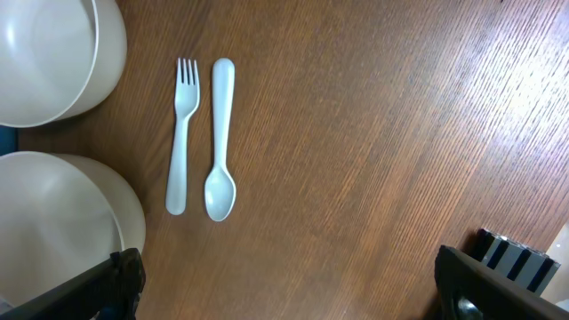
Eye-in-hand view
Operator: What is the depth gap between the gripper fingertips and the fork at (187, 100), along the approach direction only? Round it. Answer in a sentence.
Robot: Looking down the gripper's axis, the fingertips are behind the fork at (187, 100) by 22 cm.
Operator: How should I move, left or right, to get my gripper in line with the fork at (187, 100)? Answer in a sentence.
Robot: In this image, the fork at (187, 100) sits on the gripper's left.
